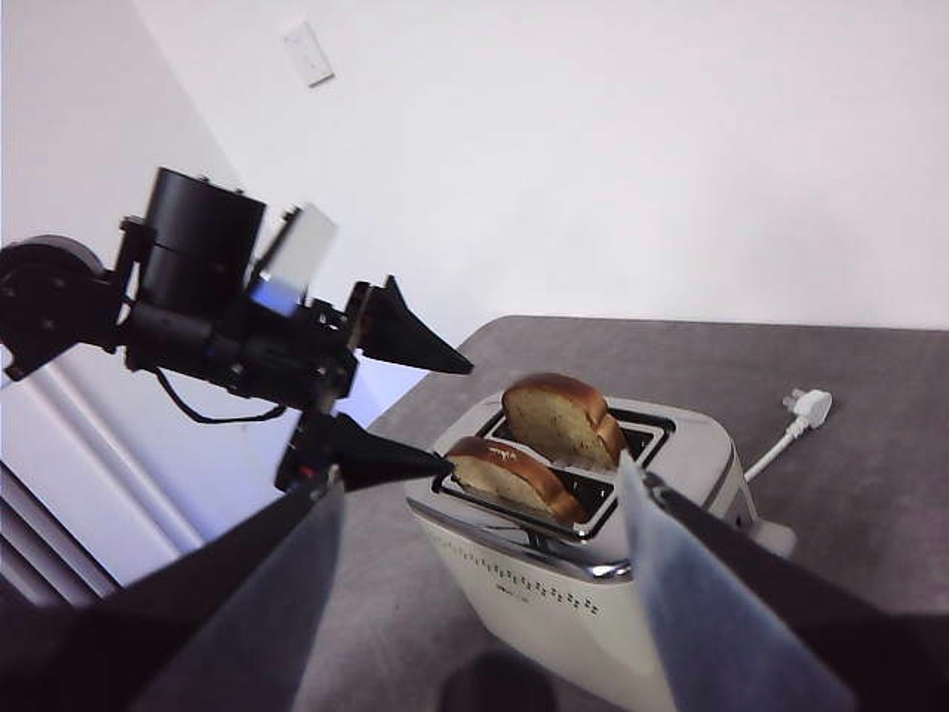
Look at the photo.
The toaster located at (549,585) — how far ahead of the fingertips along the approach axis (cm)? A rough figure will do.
approx. 24 centimeters

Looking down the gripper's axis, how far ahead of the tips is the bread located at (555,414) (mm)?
approx. 341 millimeters

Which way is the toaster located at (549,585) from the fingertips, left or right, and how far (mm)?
42 millimeters to the right

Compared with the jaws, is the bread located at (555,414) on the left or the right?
right

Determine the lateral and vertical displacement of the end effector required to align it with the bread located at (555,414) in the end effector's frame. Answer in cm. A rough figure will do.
5 centimeters to the right, 15 centimeters down

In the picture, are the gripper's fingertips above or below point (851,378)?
below

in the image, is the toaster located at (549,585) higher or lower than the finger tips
lower

